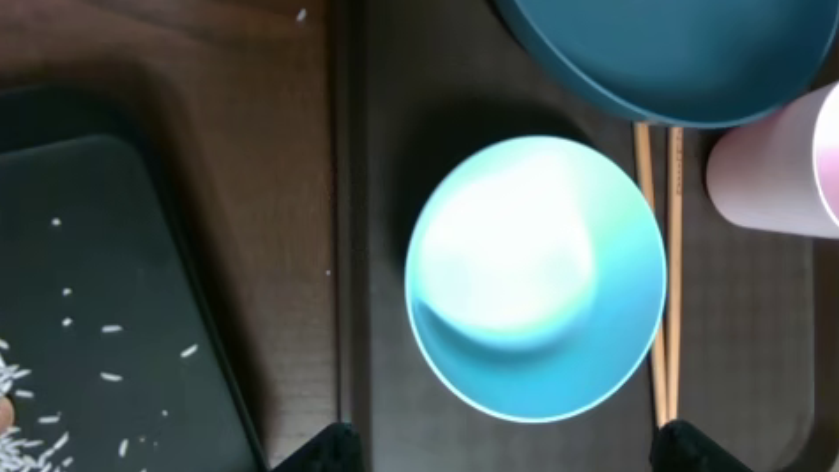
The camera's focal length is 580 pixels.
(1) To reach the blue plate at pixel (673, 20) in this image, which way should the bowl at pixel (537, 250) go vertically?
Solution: Up
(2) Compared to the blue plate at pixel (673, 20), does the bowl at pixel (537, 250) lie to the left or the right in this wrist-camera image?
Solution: Left
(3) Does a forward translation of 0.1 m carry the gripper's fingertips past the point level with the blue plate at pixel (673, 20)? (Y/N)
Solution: N
